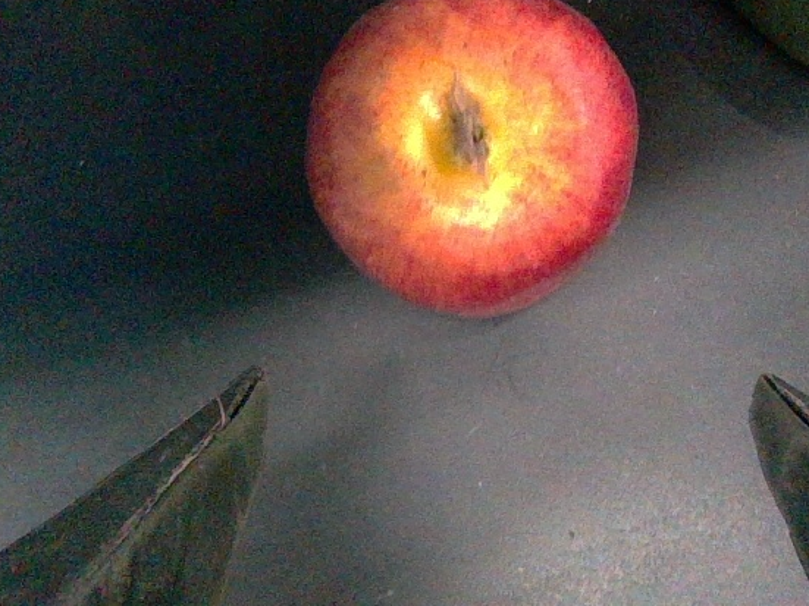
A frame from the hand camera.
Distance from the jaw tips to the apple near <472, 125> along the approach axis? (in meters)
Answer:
Roughly 0.029 meters ahead of the tips.
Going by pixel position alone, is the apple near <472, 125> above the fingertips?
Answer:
Yes.
